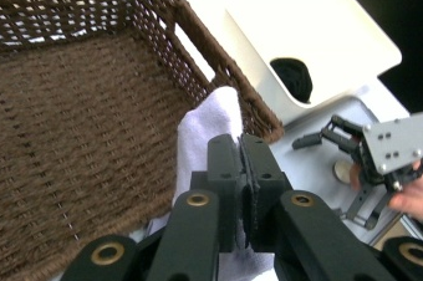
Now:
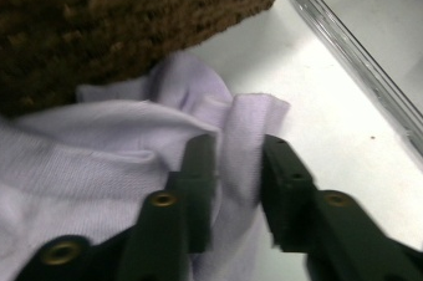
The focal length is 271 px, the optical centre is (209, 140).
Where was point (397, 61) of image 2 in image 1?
hidden
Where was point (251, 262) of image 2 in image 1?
out of view
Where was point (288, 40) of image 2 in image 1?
hidden
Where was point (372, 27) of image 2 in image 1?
hidden
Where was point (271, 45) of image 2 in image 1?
hidden
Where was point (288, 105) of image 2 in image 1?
hidden
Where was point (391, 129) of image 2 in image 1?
hidden
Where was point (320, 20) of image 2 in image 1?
hidden
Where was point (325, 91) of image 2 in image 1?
hidden
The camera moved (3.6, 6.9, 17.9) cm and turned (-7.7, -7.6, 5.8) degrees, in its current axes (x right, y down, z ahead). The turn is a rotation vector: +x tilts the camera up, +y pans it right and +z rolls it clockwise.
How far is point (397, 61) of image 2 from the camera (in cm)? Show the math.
In image 1: hidden, so can't triangulate
Depth by eye ≈ 16.8 cm
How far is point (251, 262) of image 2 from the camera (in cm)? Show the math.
In image 1: out of view, so can't triangulate
Depth by eye ≈ 9.8 cm
